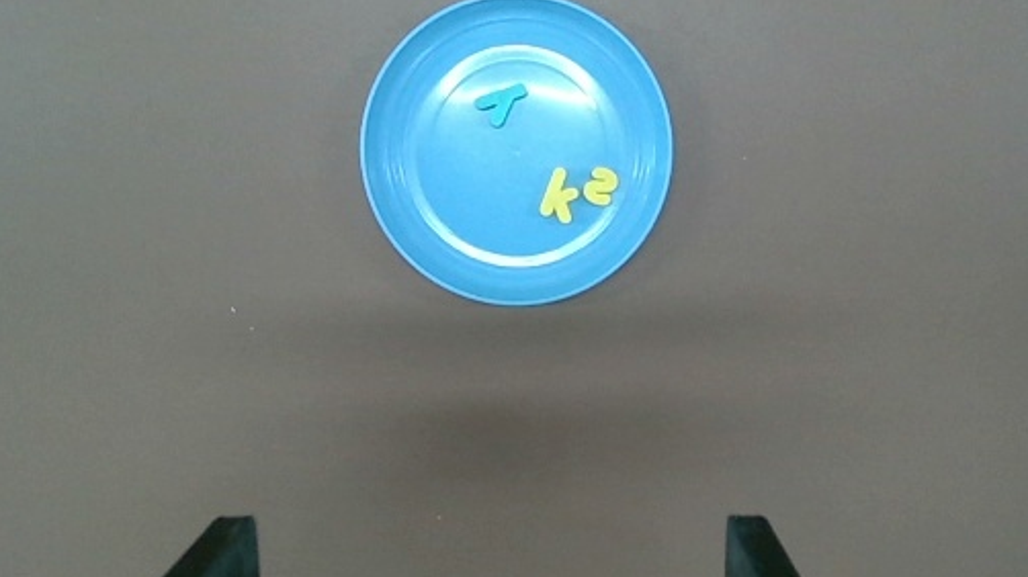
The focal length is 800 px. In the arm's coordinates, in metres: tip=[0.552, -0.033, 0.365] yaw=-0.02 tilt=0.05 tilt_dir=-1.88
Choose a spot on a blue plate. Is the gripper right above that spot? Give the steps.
Blue plate: pixel (519, 152)
Going straight down, the gripper lands at: (537, 253)
Offset right in the picture: about -0.011 m
Offset up in the picture: about 0.066 m
Picture right, in the arm's axes = (cos(yaw), sin(yaw)) = (cos(-0.02), sin(-0.02)) = (1.000, -0.020)
Picture up, in the arm's axes = (-sin(yaw), cos(yaw)) = (0.020, 1.000)
Move = offset right * picture right + offset up * picture up = -0.011 * (1.000, -0.020) + 0.066 * (0.020, 1.000) = (-0.010, 0.066) m
New position = tip + move = (0.552, -0.033) + (-0.010, 0.066) = (0.542, 0.033) m
Length of the move = sqrt((-0.010)^2 + 0.066^2) = 0.067 m
Lined up (within 0.02 m)? 0.067 >= 0.02, so no
